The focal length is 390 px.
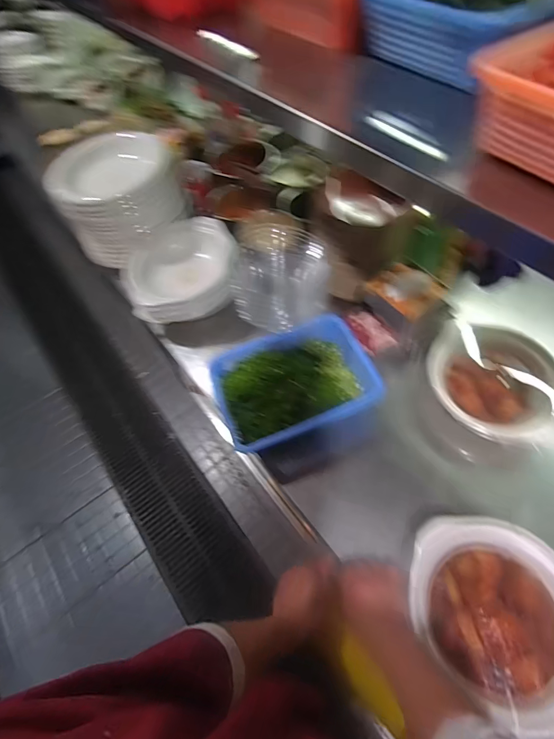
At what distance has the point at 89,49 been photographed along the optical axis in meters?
1.681

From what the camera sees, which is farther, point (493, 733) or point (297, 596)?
point (297, 596)

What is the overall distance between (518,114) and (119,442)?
167.1 cm

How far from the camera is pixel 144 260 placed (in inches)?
37.45

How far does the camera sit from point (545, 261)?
1.199ft

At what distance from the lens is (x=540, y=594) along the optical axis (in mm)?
571

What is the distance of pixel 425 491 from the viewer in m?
0.680

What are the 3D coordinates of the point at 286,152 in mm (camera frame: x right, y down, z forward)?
(29, -641, 1123)

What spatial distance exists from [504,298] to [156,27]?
3.067ft

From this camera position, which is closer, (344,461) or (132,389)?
(344,461)

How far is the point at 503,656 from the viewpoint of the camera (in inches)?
20.77

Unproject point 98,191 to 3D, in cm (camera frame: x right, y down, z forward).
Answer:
(-45.7, -45.9, 101.1)

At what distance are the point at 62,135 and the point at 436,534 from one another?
1678 mm

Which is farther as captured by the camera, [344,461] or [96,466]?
[96,466]

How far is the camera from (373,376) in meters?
0.752

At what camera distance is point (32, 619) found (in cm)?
138.5

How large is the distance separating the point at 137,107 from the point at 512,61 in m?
1.702

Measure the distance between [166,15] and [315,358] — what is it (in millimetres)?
671

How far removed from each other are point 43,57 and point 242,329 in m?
1.663

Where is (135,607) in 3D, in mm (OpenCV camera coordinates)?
(-476, 804, 1401)

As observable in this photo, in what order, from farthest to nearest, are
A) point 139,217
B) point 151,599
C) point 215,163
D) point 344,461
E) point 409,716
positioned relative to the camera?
1. point 151,599
2. point 215,163
3. point 139,217
4. point 344,461
5. point 409,716

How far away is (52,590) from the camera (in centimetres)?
142.5

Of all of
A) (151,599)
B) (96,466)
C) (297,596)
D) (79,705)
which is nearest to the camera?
(79,705)
